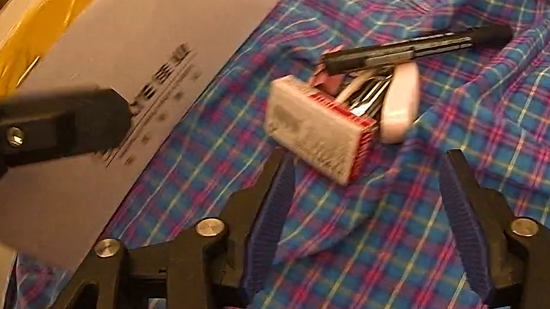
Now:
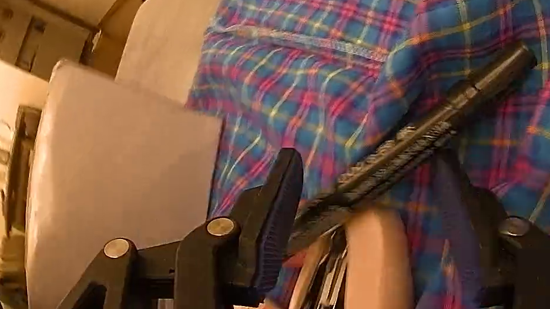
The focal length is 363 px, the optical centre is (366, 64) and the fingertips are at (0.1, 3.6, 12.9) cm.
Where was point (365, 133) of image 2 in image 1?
[422, 25]
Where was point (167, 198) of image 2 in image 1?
[226, 19]
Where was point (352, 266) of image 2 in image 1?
[394, 84]
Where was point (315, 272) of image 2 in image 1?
[366, 81]
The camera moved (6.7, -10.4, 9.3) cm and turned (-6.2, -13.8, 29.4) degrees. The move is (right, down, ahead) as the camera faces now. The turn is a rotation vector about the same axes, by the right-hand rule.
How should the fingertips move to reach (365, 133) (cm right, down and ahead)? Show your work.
Same point in image 1: (422, 25)
Lens distortion: small
Without the rotation = (422, 25) rotated by (6.2, 13.8, -29.4) degrees = (475, -65)
Parallax in y = -65 − 133 = -198 px
Pixels from centre = -65 − 64 = -129 px
Depth = (focal length × move down − pixels from centre × move ahead) / parallax = (363 × (-10.4) − (-129) × 9.3) / (-198) = (-3775.2 − (-1199.7)) / (-198) = -2575.5 / (-198) = 13.0 cm
Right of the camera = (x − centre x) × depth / focal length = (365 − 366) × 13.0 / 363 = 0.0 cm
Down from the camera = (y − centre y) × depth / focal length = (133 − 64) × 13.0 / 363 = 2.5 cm
From the fingertips = (right, down, depth) − fingertips = (0.0, 2.5, 13.0) − (0.1, 3.6, 12.9) = (-0.1, -1.1, 0.1) cm
Would closing now pinch that exact spot? maybe
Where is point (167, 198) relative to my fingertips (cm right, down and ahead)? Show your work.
Same point in image 1: (226, 19)
Lens distortion: too large to triangulate
Estimated depth ≈ 18.9 cm
Right of the camera ≈ -12.3 cm
Down from the camera ≈ 8.3 cm
From the fingertips = (right, down, depth) − fingertips = (-12.3, 8.3, 18.9) − (0.1, 3.6, 12.9) = (-12.4, 4.7, 6.0) cm
Would closing now pinch that exact spot? no
